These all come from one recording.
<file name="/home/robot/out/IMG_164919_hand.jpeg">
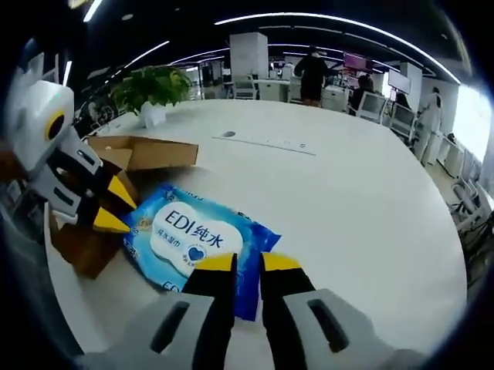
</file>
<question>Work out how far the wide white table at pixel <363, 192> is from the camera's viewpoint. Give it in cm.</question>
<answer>24.4 cm.</answer>
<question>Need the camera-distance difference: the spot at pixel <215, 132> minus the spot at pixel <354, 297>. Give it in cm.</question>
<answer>36.6 cm.</answer>
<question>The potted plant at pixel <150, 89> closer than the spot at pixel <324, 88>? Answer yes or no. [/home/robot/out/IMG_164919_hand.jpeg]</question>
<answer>Yes.</answer>
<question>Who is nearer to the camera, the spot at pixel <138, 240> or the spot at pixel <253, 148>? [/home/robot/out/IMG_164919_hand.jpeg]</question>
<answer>The spot at pixel <138, 240>.</answer>
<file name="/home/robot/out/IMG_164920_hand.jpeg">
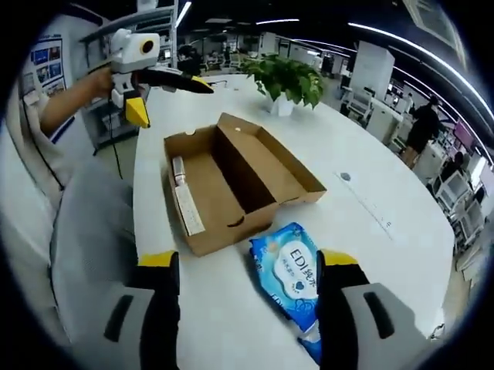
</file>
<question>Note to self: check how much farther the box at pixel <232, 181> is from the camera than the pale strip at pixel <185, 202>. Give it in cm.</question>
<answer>12.6 cm.</answer>
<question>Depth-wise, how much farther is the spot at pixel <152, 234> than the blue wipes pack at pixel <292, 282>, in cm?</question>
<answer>7.3 cm.</answer>
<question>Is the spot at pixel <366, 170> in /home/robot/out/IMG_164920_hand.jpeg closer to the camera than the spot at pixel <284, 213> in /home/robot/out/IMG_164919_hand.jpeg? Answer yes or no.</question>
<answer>No.</answer>
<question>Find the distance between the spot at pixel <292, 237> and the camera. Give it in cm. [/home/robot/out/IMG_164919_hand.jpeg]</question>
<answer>19.2 cm.</answer>
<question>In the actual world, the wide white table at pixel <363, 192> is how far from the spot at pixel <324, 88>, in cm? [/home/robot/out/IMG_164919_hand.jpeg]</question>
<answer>274.2 cm.</answer>
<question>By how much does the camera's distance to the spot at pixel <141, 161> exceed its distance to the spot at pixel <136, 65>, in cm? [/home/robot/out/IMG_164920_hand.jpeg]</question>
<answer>27.4 cm.</answer>
